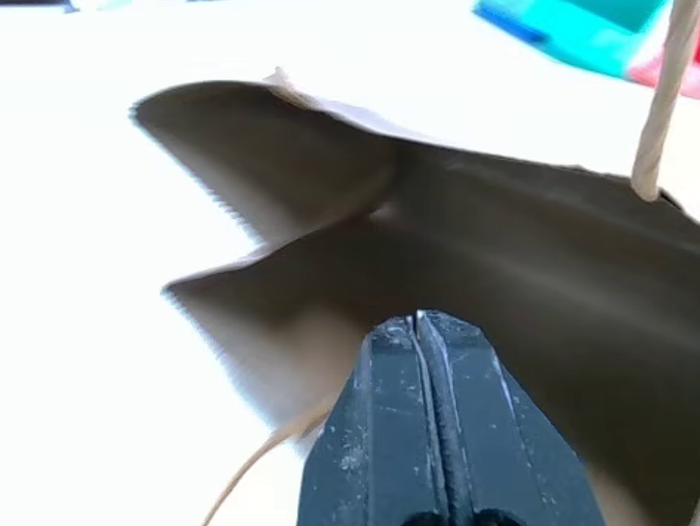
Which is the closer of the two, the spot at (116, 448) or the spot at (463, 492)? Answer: spot at (463, 492)
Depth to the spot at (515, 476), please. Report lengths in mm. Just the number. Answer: 61
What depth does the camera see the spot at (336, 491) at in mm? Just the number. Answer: 61
